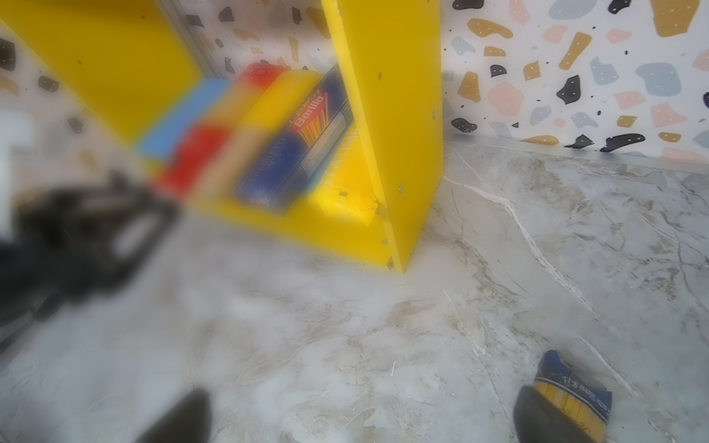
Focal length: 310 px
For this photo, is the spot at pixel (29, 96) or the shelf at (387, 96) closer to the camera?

The shelf at (387, 96)

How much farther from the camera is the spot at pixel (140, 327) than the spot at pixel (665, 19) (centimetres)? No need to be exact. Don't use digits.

Sixteen centimetres

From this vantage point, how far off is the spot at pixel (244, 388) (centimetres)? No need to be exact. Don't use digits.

Forty-two centimetres

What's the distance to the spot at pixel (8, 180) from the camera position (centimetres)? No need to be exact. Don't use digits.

Twenty-three centimetres

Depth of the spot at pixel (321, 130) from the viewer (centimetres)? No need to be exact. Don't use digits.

Forty centimetres

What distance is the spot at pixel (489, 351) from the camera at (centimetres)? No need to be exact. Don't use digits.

Thirty-seven centimetres

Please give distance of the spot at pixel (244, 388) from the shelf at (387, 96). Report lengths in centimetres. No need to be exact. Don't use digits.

Thirty-nine centimetres

